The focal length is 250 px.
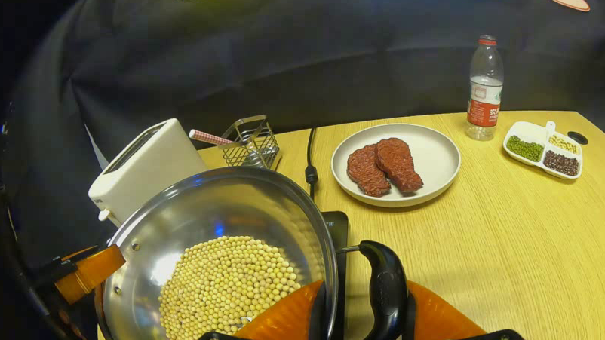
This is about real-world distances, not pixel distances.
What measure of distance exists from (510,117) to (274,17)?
23.20 inches

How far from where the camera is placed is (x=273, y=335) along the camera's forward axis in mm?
76

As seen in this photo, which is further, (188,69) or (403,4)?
(188,69)

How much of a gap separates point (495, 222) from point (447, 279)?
112 millimetres

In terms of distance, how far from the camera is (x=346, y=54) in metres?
0.452

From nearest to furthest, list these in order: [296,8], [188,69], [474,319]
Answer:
[474,319] < [296,8] < [188,69]

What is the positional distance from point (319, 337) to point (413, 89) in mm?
535

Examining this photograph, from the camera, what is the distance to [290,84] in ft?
1.698

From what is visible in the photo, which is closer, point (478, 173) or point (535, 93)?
point (478, 173)

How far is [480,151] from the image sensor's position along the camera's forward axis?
342 mm

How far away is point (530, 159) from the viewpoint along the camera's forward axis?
266 mm

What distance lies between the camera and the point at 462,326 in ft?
0.202

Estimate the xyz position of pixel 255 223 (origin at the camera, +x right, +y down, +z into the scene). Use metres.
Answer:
(-0.050, 0.060, 0.239)

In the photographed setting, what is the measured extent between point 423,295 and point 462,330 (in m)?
0.037

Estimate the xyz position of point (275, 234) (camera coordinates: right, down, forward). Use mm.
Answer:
(-27, 68, 222)

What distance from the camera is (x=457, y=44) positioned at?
0.370 m

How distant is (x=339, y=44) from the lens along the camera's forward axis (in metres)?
0.439

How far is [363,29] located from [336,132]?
26.6cm

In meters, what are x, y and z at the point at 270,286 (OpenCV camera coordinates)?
(-0.033, 0.112, 0.187)

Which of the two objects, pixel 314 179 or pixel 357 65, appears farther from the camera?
pixel 357 65

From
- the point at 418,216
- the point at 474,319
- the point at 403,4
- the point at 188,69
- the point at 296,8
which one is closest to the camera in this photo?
the point at 474,319

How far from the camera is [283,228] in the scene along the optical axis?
0.707 ft

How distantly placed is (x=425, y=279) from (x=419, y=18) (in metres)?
0.526
